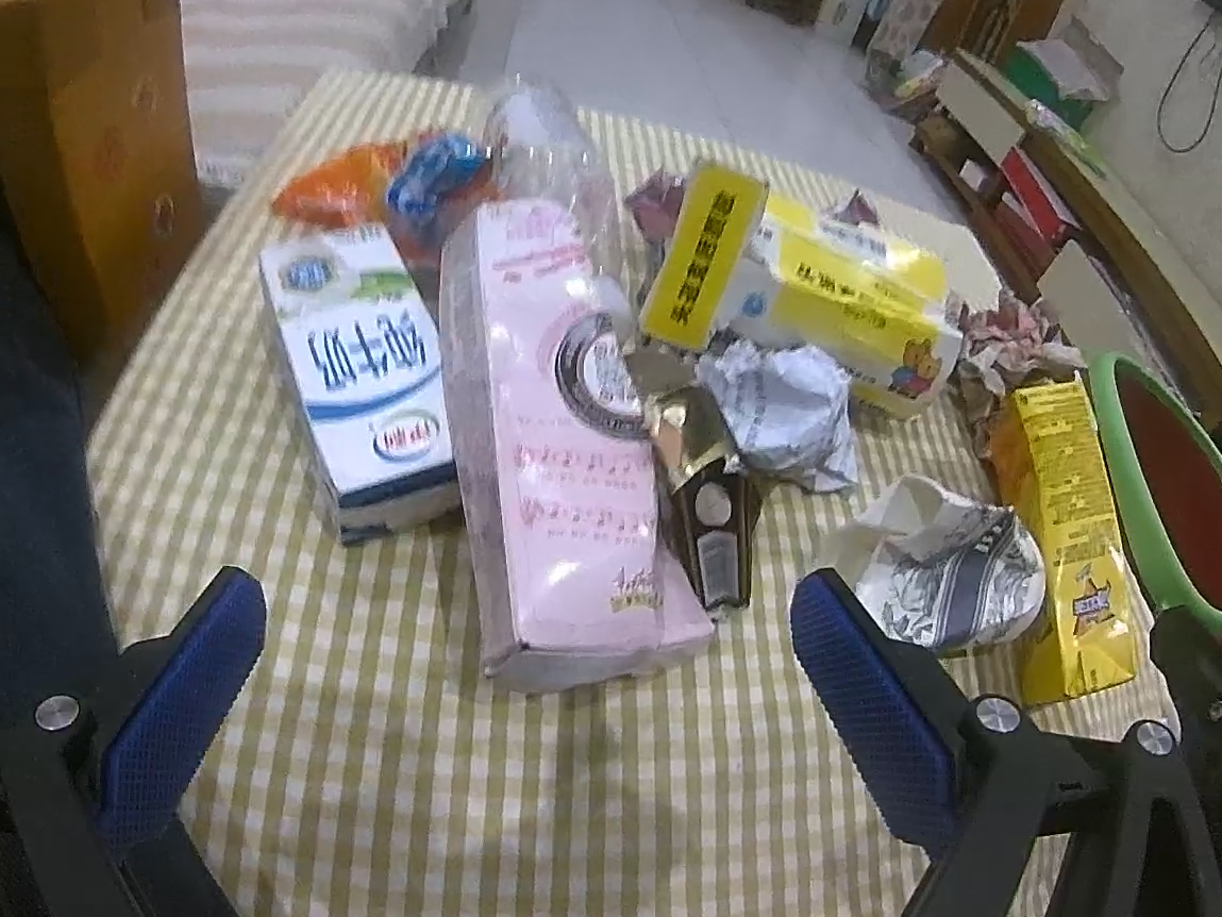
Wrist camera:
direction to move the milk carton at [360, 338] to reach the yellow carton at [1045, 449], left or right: right
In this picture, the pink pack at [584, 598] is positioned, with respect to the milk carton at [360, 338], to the right.
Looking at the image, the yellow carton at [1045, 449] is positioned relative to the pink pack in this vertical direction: up.
